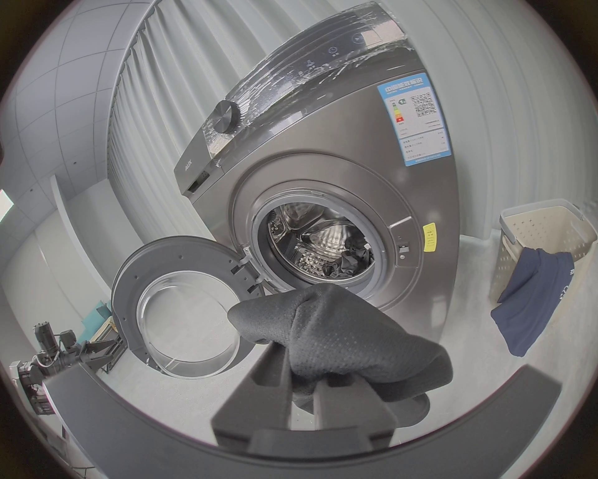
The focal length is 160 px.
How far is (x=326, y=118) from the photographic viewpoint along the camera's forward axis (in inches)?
7.28

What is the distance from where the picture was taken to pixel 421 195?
0.634 feet

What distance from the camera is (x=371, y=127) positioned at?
6.75 inches

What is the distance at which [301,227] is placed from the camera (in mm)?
703

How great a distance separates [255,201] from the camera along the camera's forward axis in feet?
1.099

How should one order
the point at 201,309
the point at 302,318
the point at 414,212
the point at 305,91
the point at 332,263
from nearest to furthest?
the point at 302,318 < the point at 305,91 < the point at 414,212 < the point at 201,309 < the point at 332,263

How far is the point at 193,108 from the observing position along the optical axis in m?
0.726

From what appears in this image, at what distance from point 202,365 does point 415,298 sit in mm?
603

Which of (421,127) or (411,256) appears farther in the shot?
(411,256)

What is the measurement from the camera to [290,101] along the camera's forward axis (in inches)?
7.21

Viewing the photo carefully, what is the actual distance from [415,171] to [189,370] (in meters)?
0.703

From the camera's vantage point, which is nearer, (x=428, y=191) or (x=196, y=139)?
(x=428, y=191)

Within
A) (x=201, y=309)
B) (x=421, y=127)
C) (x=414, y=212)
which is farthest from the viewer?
(x=201, y=309)

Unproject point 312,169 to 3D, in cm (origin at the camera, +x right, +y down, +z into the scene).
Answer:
(2.0, -11.1, 24.8)

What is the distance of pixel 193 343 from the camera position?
1.206 feet

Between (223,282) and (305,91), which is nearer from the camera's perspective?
(305,91)

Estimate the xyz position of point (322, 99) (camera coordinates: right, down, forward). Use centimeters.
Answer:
(2.9, -18.3, 17.0)

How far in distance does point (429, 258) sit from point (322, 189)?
0.729ft

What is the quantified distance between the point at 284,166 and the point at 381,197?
0.166 metres

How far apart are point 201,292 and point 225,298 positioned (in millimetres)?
68

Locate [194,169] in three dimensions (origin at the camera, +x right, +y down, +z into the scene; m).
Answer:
(-0.251, -0.166, 0.325)

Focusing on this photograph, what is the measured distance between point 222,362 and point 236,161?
0.534 m

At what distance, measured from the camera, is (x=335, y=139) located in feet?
0.651
